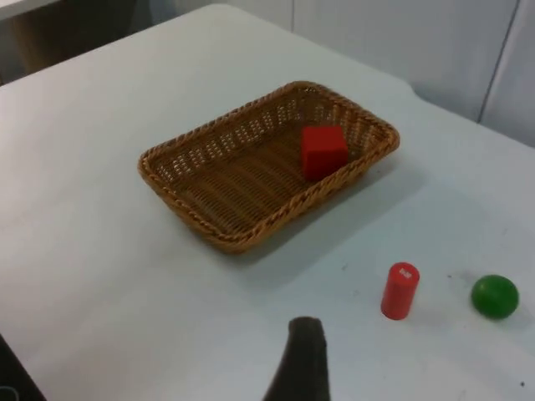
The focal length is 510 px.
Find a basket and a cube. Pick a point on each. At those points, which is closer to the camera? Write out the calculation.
Basket: pixel (219, 241), depth ≈ 52.3 cm
Cube: pixel (323, 150), depth ≈ 61.2 cm
Comparison: 52.3 < 61.2
Closer: basket
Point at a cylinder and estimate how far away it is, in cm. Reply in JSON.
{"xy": [400, 291], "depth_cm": 48.6}
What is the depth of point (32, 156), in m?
0.722
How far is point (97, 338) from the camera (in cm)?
51.2
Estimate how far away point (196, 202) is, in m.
0.628
